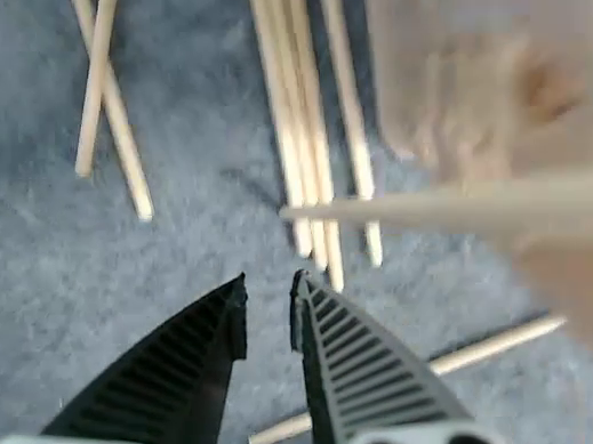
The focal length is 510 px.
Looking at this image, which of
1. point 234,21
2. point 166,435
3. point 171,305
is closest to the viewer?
point 166,435

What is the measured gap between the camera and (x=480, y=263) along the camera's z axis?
0.20 m

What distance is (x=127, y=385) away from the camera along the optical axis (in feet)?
0.30

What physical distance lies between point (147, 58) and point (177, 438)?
144mm

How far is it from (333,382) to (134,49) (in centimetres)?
14.5

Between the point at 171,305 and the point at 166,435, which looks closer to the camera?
the point at 166,435

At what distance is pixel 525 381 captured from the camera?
218 mm

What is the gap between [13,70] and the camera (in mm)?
189

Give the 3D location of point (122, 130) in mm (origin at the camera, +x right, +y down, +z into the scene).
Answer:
(-66, -35, 192)

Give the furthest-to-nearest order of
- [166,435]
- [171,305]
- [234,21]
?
1. [171,305]
2. [234,21]
3. [166,435]

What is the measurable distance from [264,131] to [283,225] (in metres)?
0.04

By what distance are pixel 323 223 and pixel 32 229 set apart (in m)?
0.12

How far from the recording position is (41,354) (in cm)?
22.6

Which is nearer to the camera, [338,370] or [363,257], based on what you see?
[338,370]

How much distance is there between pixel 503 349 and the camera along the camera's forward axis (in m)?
0.21

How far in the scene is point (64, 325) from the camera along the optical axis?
0.725 feet

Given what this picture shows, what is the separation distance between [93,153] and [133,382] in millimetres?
128

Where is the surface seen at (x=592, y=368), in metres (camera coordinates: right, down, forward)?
(0.119, 0.059, 0.215)

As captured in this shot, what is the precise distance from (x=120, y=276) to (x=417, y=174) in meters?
0.13

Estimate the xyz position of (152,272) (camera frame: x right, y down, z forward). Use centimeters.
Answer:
(-5.9, 2.1, 21.1)

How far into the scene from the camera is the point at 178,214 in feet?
0.66

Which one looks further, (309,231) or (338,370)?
(309,231)

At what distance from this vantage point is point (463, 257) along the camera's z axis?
203 millimetres
